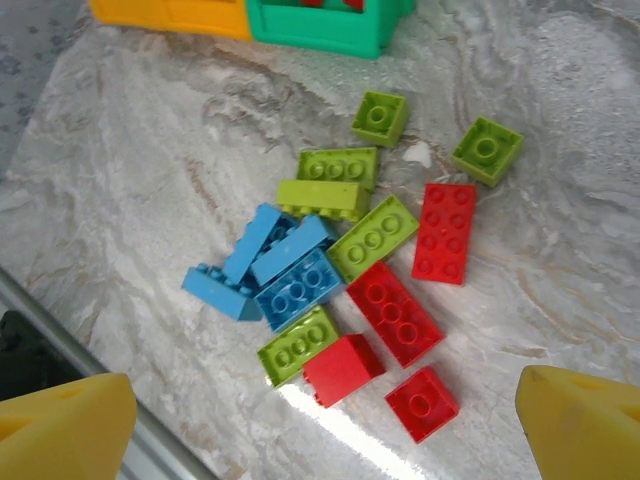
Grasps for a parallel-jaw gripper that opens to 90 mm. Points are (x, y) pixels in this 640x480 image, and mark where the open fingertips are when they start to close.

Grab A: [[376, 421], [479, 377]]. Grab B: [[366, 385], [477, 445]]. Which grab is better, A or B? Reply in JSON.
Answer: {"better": "A", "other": "blocked"}

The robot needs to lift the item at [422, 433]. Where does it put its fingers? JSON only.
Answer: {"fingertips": [[393, 424], [460, 374]]}

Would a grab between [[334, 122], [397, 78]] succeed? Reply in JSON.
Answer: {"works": false, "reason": "slips"}

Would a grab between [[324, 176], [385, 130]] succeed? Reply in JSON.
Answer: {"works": false, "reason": "finger_hits_object"}

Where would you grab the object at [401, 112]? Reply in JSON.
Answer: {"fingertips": [[369, 163], [399, 87]]}

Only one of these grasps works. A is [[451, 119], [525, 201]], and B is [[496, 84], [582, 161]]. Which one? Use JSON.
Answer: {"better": "A", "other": "misses"}

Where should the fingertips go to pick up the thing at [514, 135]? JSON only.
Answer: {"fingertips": [[452, 139], [525, 177]]}

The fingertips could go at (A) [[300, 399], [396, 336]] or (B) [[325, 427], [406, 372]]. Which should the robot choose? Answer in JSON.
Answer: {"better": "A", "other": "blocked"}

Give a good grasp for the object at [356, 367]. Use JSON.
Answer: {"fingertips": [[327, 335], [367, 405]]}

